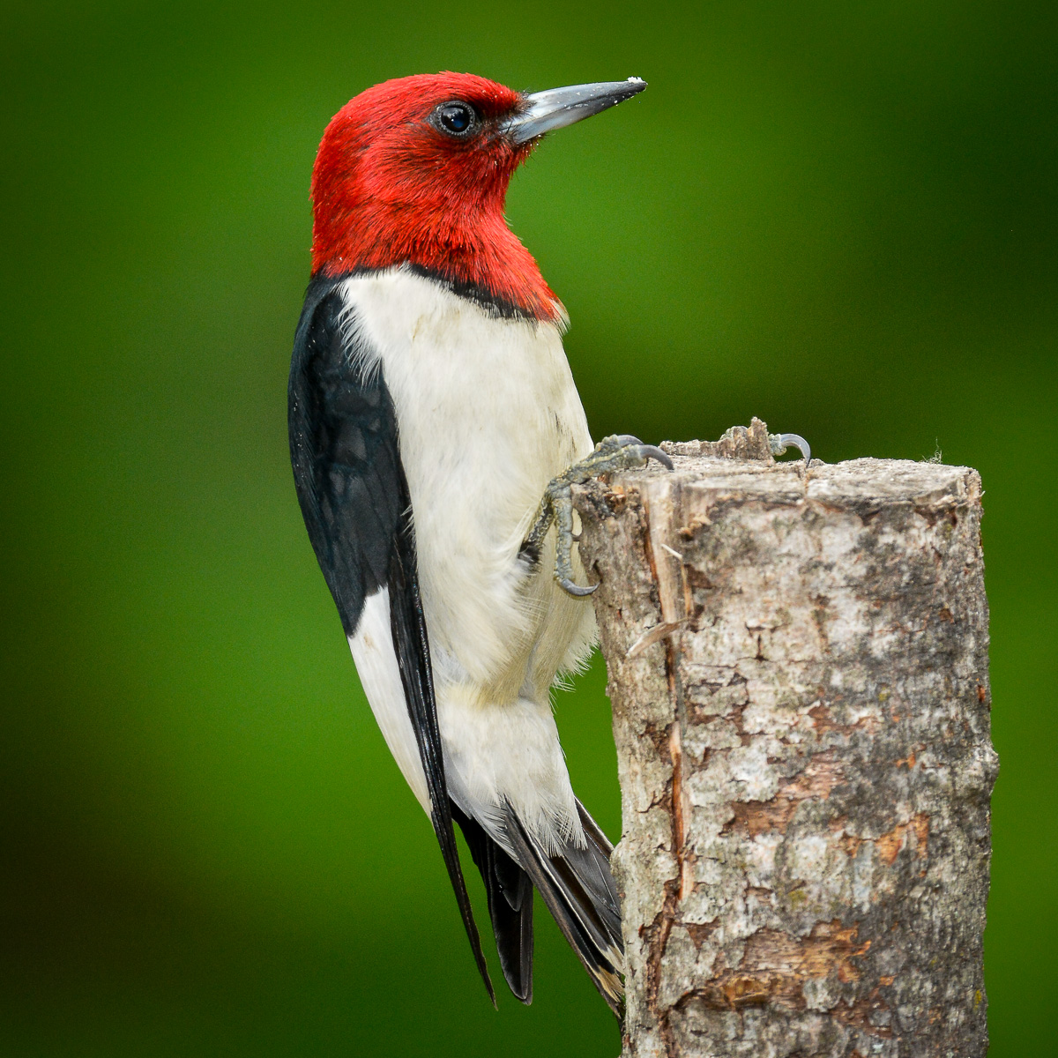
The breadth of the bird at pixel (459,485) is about 70 millimetres.
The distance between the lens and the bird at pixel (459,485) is 318 millimetres.
